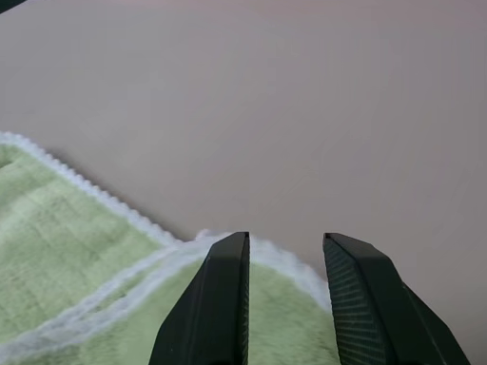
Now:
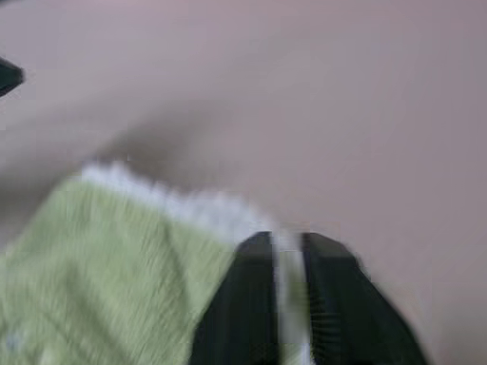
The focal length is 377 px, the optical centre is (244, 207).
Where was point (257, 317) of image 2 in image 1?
on the gripper
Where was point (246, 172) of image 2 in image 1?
[245, 205]
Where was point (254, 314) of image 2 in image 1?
on the gripper
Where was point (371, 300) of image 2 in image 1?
on the gripper
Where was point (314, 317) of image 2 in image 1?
on the gripper
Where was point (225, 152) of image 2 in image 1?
[223, 179]
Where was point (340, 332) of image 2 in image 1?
on the gripper
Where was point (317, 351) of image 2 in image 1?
on the gripper
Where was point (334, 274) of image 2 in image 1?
on the gripper
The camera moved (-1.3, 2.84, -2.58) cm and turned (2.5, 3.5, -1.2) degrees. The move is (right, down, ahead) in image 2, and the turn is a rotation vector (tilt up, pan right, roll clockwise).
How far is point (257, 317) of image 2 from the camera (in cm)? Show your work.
In image 1: it moves with the camera, so can't triangulate
Estimated depth: about 6.6 cm
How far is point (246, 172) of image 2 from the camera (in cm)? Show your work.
In image 1: (245, 205)
Lens distortion: small
Corrected for the turn = (245, 205) rotated by (-2.5, -3.5, 1.2) degrees = (222, 221)
Shift in y = 221 - 172 = 49 px
Pixels from centre = 221 - 207 = 14 px
Depth = (focal length * move down - pixels from centre * move ahead) / shift = (377 * 2.84 - 14 * (-2.58)) / 49 = (1070.68 - (-36.12)) / 49 = 1106.8 / 49 = 22.6 cm
